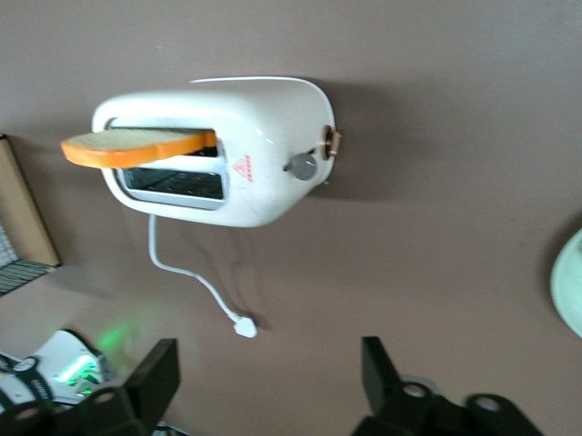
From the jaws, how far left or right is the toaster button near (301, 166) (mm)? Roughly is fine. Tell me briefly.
Around 15mm right.
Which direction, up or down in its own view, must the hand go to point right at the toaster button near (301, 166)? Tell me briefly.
Looks like up.
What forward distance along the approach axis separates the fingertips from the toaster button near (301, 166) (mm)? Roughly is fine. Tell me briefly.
About 162mm, forward only.
